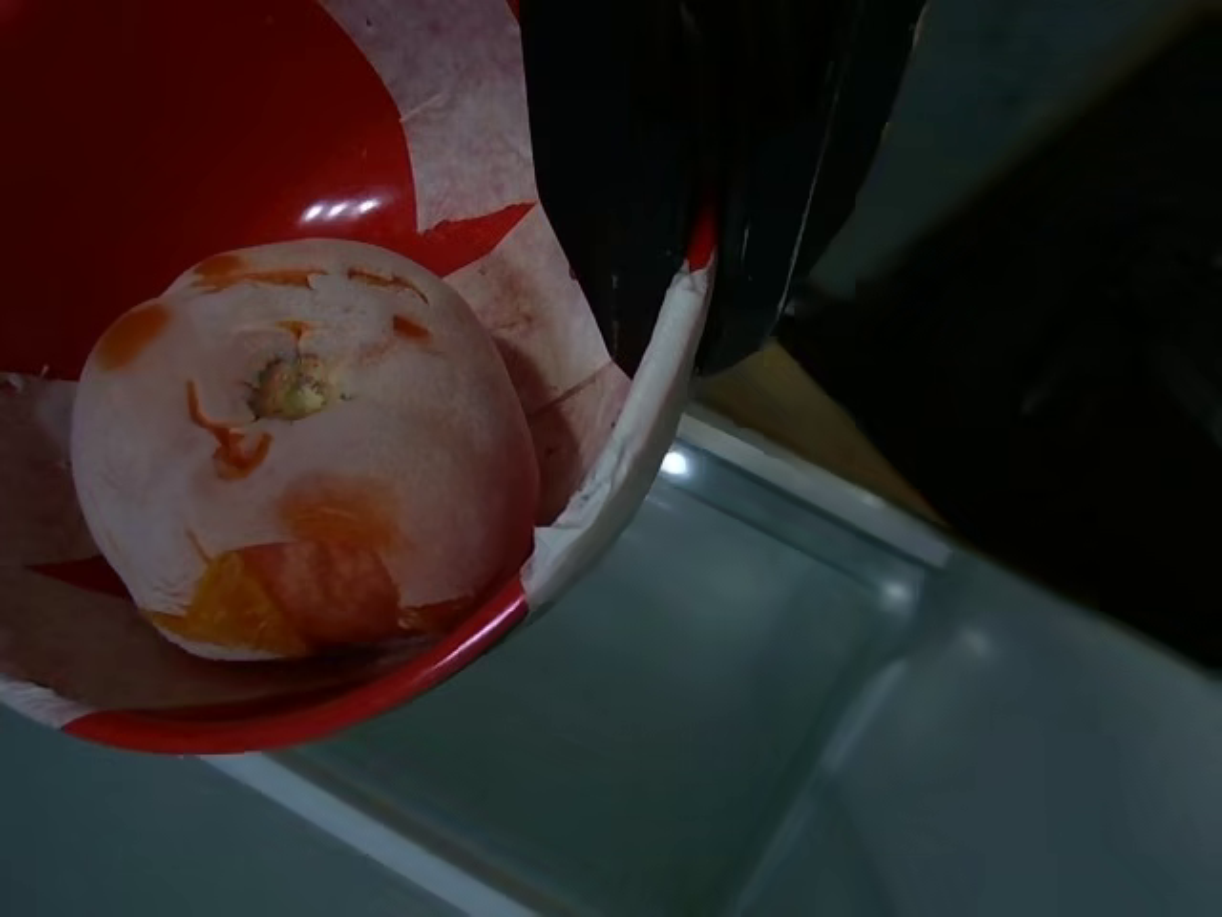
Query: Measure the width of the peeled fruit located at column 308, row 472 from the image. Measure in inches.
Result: 2.4
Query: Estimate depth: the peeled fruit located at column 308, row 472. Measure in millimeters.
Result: 90
